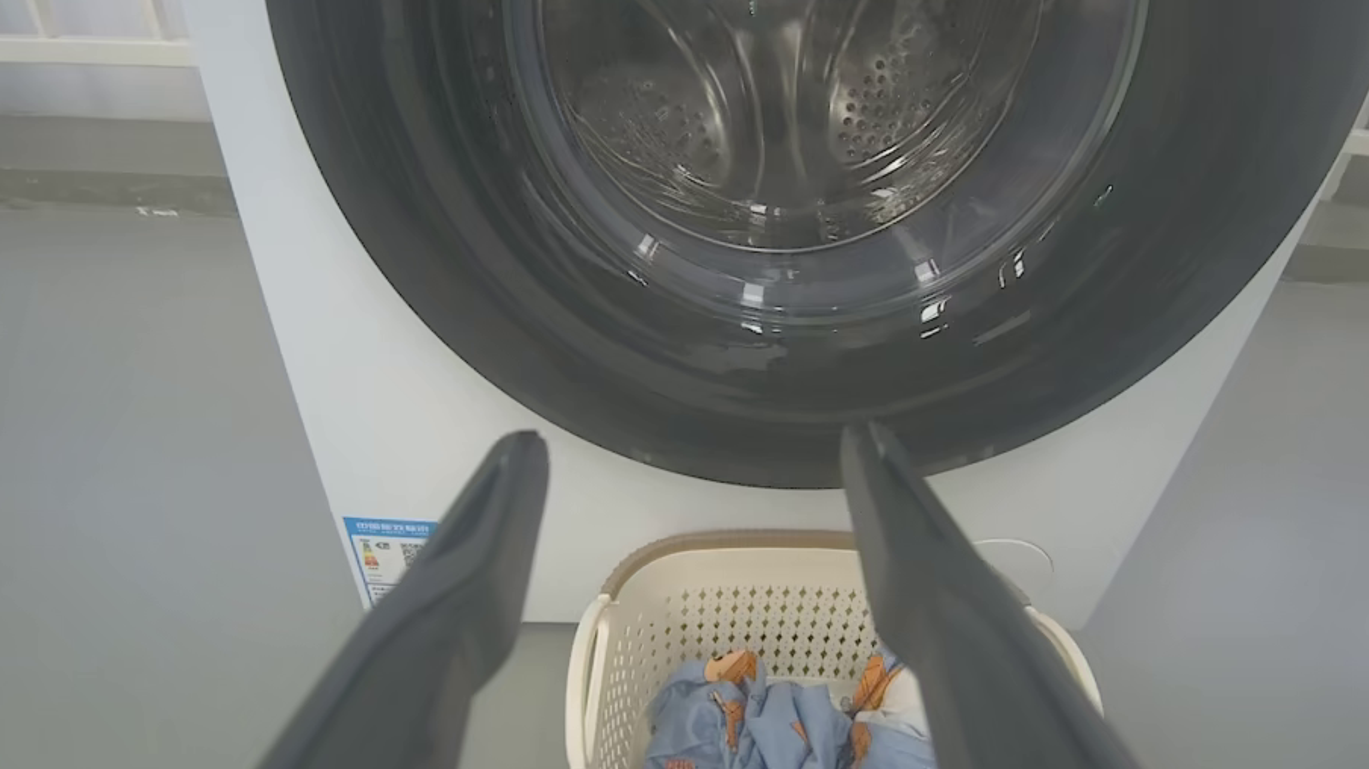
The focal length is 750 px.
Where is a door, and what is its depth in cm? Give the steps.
Position in the image: (1263, 90)
Opposite edges: (305, 136), (1345, 136)
Size in pixels = 1345 - 305 = 1040 px
True size: about 47.8 cm
Depth = focal length * true size / size in pixels = 750 * 47.8 / 1040 = 34.5 cm
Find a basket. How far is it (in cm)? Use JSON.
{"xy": [717, 589], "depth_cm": 54.2}
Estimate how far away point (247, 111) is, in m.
0.362
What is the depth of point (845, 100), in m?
0.417
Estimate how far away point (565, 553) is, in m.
0.542
